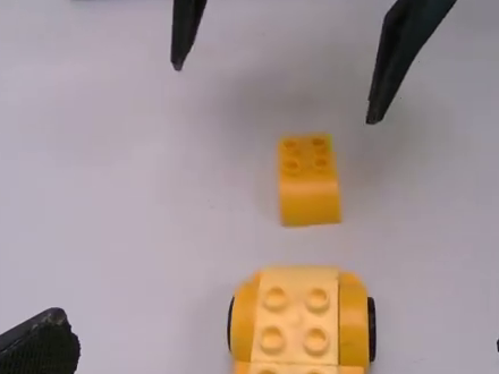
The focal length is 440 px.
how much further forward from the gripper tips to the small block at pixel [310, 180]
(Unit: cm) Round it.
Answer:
14
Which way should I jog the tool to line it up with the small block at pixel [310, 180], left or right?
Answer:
right
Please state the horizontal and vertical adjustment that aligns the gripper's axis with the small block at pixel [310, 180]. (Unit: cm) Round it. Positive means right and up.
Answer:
(1, -3)
